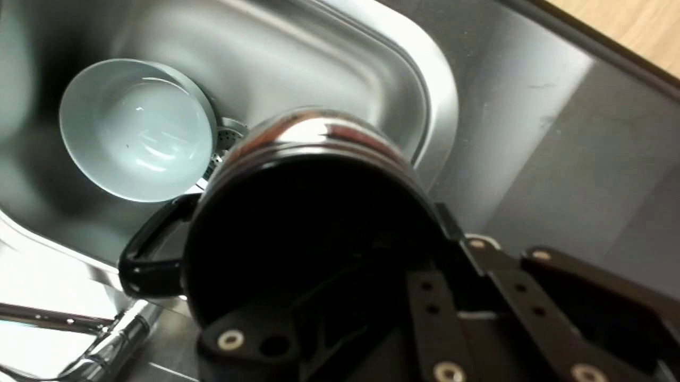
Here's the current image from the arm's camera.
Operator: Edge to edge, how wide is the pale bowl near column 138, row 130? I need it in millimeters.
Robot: I'd say 196 millimeters.
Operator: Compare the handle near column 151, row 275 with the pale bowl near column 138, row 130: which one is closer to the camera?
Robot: Going with the handle.
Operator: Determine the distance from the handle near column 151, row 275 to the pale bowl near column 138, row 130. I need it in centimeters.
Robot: Close to 44.8 centimeters.
